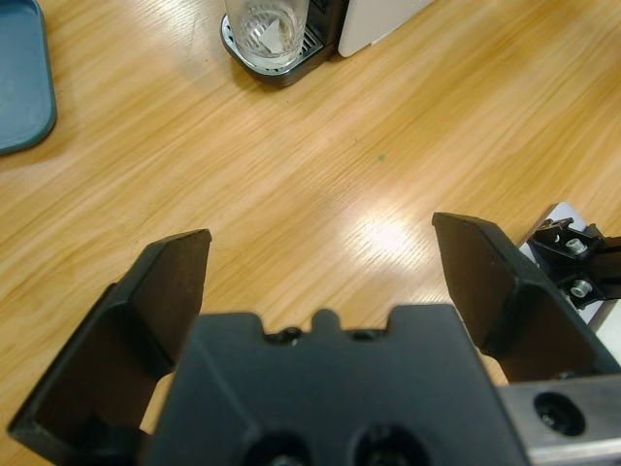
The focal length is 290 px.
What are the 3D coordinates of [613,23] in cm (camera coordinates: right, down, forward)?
(43.3, -33.2, 38.4)

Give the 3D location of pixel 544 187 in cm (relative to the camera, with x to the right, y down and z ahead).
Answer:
(25.9, -7.3, 32.5)

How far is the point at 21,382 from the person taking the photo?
22.7cm

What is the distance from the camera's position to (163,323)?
0.270ft

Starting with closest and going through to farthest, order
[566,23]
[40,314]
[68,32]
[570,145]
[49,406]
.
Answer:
[49,406] < [40,314] < [68,32] < [570,145] < [566,23]

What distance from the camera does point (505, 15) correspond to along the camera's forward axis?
1.154 ft

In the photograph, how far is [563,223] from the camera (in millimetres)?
281

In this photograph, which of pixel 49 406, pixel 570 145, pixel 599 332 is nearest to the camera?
pixel 49 406

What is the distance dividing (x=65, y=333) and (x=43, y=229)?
0.301ft

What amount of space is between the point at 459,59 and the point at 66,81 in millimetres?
412

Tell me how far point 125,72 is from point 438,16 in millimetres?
349

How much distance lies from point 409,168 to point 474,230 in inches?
9.04

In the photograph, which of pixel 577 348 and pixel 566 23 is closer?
pixel 577 348

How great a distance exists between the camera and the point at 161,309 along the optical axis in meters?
0.082

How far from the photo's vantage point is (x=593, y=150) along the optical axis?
13.51 inches

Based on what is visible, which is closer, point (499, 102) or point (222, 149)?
point (222, 149)

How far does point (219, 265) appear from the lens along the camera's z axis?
10.36 inches

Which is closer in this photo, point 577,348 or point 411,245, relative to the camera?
point 577,348

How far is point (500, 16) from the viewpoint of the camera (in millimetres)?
350

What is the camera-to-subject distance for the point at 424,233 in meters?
0.297

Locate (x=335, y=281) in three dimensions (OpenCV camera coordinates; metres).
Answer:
(0.018, 0.028, 0.277)

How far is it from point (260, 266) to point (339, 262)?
75 millimetres

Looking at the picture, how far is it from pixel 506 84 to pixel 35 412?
1.501ft
